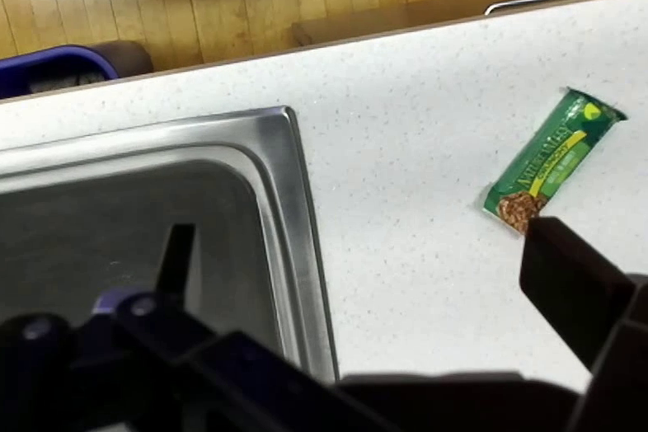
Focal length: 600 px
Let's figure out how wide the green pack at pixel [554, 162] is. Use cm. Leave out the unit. 4.5
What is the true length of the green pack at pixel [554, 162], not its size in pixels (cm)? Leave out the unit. 12.8
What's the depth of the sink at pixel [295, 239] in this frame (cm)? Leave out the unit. 55.7
